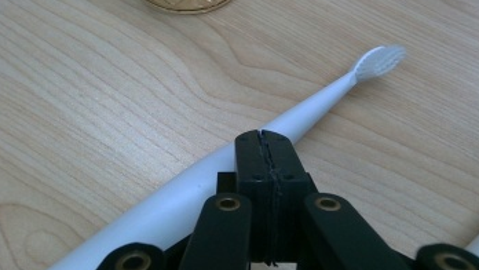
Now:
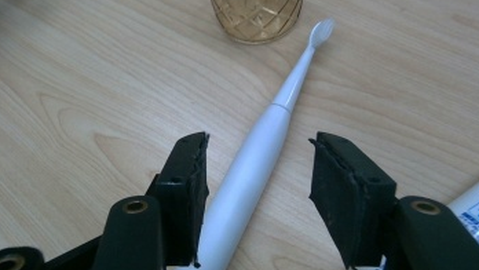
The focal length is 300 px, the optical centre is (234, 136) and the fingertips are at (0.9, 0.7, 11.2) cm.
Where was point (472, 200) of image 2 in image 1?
out of view
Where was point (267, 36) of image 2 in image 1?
[200, 5]
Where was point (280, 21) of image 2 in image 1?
out of view
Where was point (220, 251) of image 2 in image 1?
out of view
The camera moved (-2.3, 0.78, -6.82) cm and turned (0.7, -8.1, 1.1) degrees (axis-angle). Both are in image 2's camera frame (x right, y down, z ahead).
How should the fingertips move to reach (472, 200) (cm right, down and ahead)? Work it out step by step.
In image 1: out of view, so can't triangulate
Depth ~ 16.6 cm
Right of the camera = (x - centre x) * depth / focal length = (472 - 234) * 16.6 / 300 = 13.2 cm
Down from the camera = (y - centre y) * depth / focal length = (200 - 136) * 16.6 / 300 = 3.5 cm
From the fingertips = (right, down, depth) - fingertips = (13.2, 3.5, 16.6) - (0.9, 0.7, 11.2) = (12.3, 2.8, 5.4) cm
Between the fingers? no
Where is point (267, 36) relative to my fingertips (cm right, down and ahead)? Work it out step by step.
In image 1: (200, 5)
Lens distortion: small
Corrected for the turn = (200, 5) rotated by (-0.7, 8.1, -1.1) degrees = (240, 10)
Parallax in x = 240 - 267 = -27 px
Pixels from centre = 240 - 234 = 6 px
Depth = (focal length * move right - pixels from centre * move ahead) / parallax = (300 * (-2.3) - 6 * (-6.82)) / (-27) = (-690 - (-40.92)) / (-27) = -649.08 / (-27) = 24.0 cm
Right of the camera = (x - centre x) * depth / focal length = (267 - 234) * 24.0 / 300 = 2.6 cm
Down from the camera = (y - centre y) * depth / focal length = (36 - 136) * 24.0 / 300 = -8.0 cm
From the fingertips = (right, down, depth) - fingertips = (2.6, -8.0, 24.0) - (0.9, 0.7, 11.2) = (1.7, -8.7, 12.8) cm
Between the fingers? no
